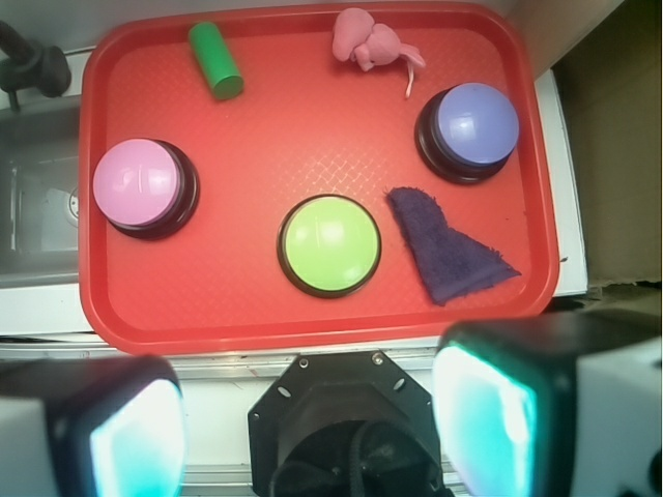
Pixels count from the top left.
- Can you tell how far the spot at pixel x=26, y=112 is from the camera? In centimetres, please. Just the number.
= 32.8
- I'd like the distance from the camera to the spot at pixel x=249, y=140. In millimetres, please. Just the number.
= 317
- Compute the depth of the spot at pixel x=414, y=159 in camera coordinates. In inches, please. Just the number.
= 12.5
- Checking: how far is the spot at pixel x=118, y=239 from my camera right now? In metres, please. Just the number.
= 0.308
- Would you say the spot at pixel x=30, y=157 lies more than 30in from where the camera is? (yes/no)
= No
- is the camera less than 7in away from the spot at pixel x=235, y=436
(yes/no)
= No
